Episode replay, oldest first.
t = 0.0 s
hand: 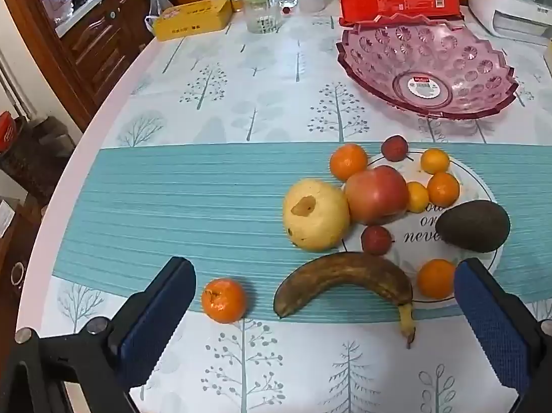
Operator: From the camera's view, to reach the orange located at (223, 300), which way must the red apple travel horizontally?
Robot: left
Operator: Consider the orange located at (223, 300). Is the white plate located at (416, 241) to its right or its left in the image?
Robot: right
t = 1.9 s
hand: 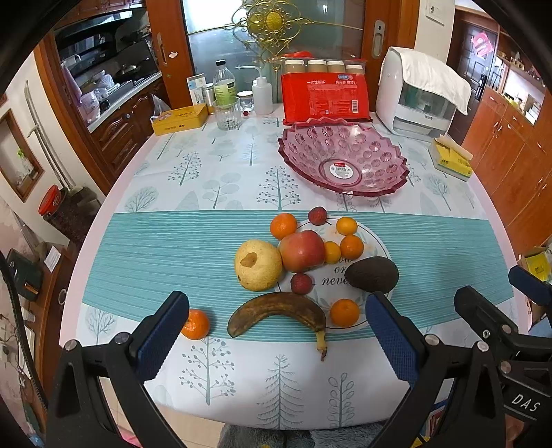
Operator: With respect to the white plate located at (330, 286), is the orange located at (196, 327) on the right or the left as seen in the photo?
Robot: left
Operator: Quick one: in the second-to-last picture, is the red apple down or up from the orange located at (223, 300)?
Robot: up
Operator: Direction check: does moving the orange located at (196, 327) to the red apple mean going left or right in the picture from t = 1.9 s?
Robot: right
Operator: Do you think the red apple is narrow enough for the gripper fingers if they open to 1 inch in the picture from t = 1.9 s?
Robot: no
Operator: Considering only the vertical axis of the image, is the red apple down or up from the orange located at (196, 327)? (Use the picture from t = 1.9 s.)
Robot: up
